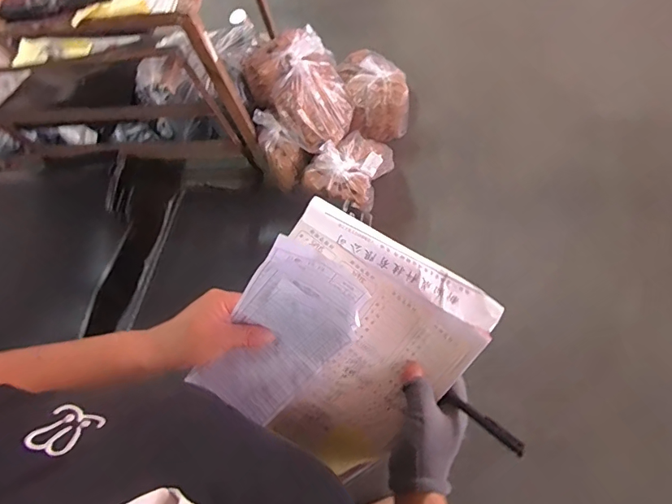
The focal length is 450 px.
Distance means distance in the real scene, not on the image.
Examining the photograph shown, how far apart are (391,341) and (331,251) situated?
4.10 inches

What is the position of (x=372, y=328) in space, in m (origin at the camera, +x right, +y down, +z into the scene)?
(0.036, 0.075, 0.442)

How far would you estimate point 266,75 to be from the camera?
56.38 inches

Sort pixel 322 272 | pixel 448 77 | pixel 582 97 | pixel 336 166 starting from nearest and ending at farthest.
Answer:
1. pixel 322 272
2. pixel 336 166
3. pixel 582 97
4. pixel 448 77

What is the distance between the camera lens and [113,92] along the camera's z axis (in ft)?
5.36

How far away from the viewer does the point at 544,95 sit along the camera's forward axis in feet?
6.21

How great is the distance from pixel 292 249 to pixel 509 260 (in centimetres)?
129.2

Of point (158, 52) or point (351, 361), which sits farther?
point (158, 52)

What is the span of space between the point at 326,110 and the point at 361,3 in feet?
3.29

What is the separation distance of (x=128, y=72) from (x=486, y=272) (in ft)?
4.67

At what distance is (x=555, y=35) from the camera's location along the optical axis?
190.2cm

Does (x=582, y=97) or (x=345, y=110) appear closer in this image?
(x=345, y=110)

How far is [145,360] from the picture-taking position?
1.322 feet

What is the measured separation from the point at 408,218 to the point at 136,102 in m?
1.00

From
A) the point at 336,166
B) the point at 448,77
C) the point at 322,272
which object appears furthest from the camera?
the point at 448,77

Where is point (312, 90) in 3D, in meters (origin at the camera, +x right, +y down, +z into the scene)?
(-0.074, -0.508, 1.429)

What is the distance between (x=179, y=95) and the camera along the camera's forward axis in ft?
4.81

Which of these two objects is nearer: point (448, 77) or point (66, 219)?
point (66, 219)

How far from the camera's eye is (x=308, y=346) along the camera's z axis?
1.423 ft

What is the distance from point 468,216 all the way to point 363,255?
124.9 centimetres

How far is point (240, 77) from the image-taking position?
1.47 m

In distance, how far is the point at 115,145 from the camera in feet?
5.48

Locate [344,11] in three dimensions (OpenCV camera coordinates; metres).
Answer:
(0.042, -1.135, 2.145)
